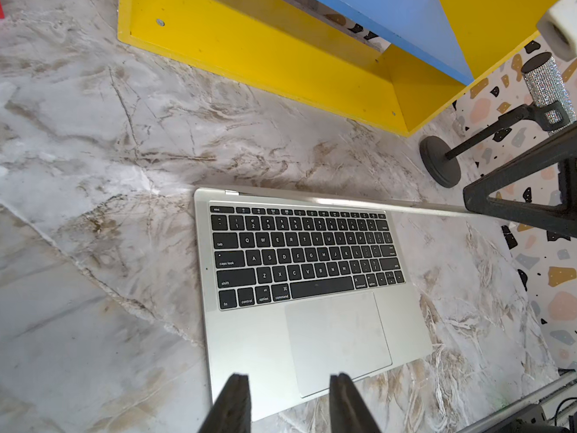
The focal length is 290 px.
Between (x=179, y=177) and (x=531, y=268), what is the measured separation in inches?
30.97

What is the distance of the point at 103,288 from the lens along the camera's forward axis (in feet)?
0.769

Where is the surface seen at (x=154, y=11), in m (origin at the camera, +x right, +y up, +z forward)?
(-0.158, 0.224, 0.351)

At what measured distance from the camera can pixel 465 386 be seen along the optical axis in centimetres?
40.7

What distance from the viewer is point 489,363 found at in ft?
1.487

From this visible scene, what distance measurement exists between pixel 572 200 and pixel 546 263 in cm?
63.1

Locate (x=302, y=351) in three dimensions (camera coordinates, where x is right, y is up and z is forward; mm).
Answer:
(15, -132, 300)

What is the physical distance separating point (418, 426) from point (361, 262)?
0.193 metres

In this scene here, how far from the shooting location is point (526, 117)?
0.479 metres

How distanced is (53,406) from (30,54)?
28.0 cm

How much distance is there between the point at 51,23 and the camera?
0.963 feet

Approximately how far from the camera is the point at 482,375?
0.435 m

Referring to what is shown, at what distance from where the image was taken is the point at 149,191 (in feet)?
0.924

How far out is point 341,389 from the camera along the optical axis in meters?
0.082

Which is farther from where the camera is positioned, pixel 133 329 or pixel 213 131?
pixel 213 131

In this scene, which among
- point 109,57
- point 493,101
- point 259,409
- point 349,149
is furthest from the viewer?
point 493,101

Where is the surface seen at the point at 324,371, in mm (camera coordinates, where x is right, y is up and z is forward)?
(38, -154, 304)

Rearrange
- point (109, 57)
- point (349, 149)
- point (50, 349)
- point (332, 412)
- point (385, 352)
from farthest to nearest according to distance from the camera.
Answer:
point (349, 149) → point (385, 352) → point (109, 57) → point (50, 349) → point (332, 412)

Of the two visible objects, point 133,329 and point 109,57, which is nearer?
point 133,329

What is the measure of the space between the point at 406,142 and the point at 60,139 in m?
0.533

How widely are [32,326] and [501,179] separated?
0.335 meters

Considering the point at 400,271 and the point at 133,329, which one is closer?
the point at 133,329

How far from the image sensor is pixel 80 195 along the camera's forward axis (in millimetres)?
251
